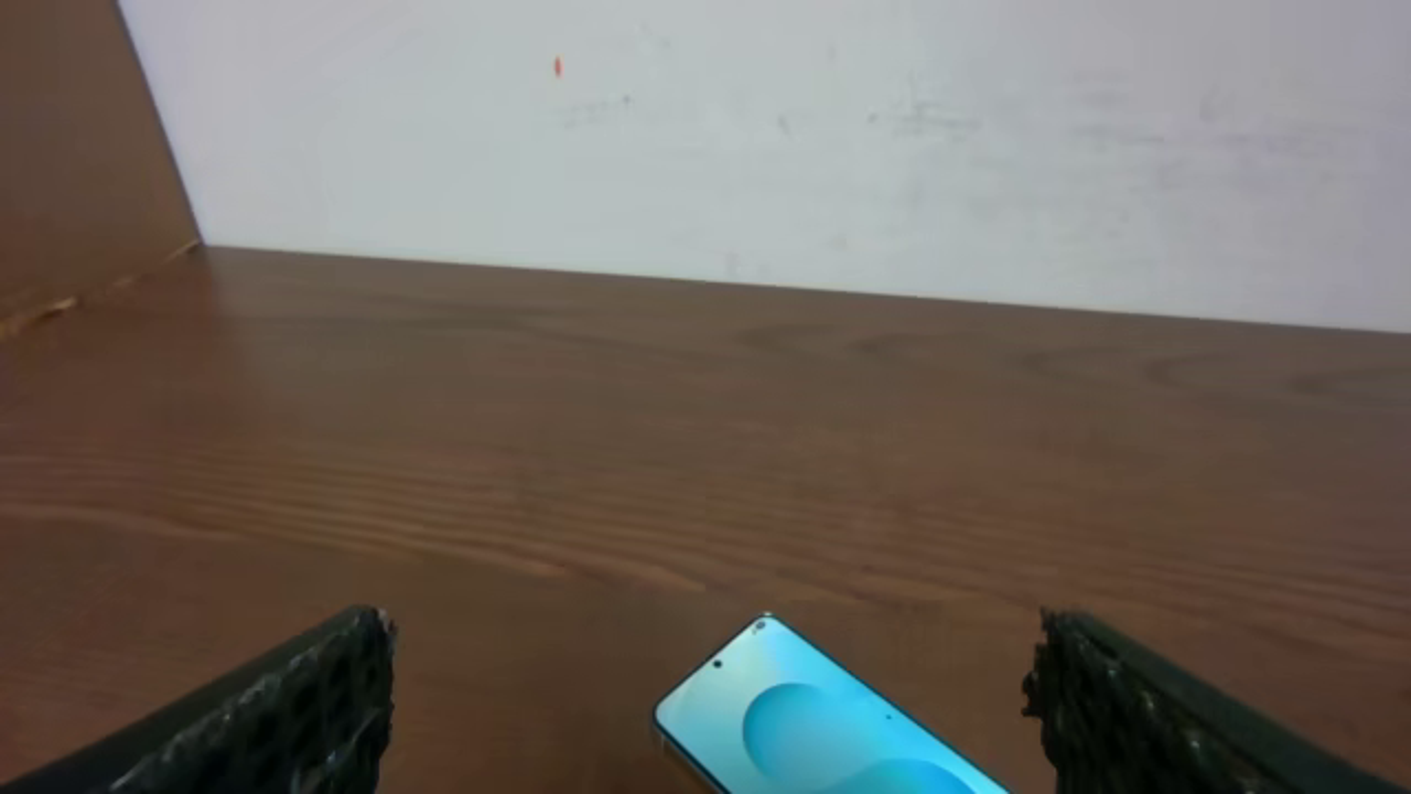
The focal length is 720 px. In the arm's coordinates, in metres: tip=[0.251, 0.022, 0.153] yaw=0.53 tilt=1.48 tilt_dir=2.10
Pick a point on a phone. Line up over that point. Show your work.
Phone: at (777, 726)
Where the gripper would land: below the image
Offset right in the image: about 0.031 m
Offset up in the image: about 0.094 m
Image right, in the arm's axes = (cos(yaw), sin(yaw)) = (cos(0.53), sin(0.53)) = (0.863, 0.506)
Image up, in the arm's axes = (-sin(yaw), cos(yaw)) = (-0.506, 0.863)
Move = offset right * image right + offset up * image up = 0.031 * (0.863, 0.506) + 0.094 * (-0.506, 0.863) = (-0.021, 0.097) m
New position = tip + move = (0.251, 0.022) + (-0.021, 0.097) = (0.230, 0.119) m
Distance to move = sqrt((-0.021)^2 + 0.097^2) = 0.099 m
Lined up already (within 0.02 m)? 0.099 >= 0.02, so no
